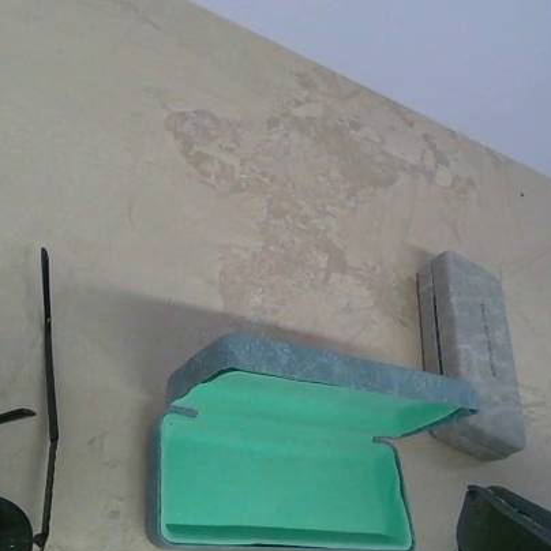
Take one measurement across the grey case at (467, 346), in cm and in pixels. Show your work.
Actual size ≈ 16.5 cm
Edge pixels: (456, 254), (482, 458)
Size in pixels = √((482 - 456)² + (458 - 254)²) = 206 px
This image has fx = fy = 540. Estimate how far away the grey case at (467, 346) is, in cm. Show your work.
Depth = focal length · actual size / size in pixels = 540 · 16.5 / 206 = 43.3 cm
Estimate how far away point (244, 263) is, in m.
0.368
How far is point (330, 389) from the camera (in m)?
0.247
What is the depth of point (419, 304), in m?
0.441
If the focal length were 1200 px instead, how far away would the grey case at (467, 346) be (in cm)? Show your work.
Depth = focal length · actual size / size in pixels = 1200 · 16.5 / 206 = 96.1 cm
